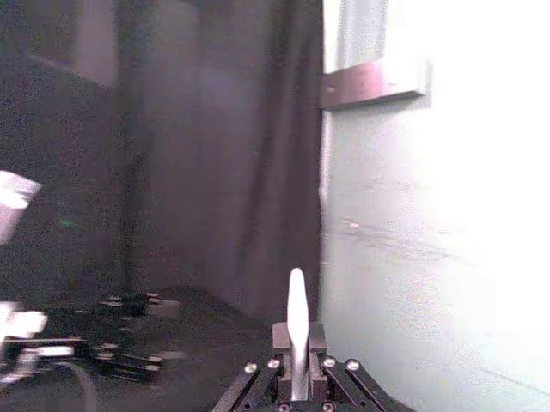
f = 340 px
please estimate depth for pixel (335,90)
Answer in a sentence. The z-distance from the camera to pixel (335,90) is 82.7 centimeters.
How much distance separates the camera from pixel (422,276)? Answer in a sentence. Pixel (422,276) is at a depth of 70.2 centimeters.
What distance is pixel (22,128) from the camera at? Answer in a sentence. From the viewpoint of this photo, pixel (22,128) is 63.3 centimeters away.
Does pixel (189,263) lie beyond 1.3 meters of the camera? no
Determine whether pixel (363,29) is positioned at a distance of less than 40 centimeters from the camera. no
